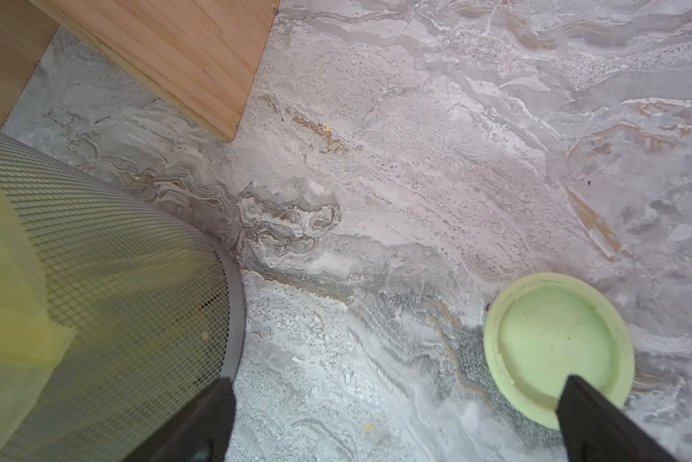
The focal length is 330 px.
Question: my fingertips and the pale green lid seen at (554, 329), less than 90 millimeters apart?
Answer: no

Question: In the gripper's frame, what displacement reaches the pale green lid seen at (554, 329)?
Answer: right by 97 millimeters, down by 64 millimeters, forward by 88 millimeters

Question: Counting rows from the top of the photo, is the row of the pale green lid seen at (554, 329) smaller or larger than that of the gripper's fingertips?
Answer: smaller

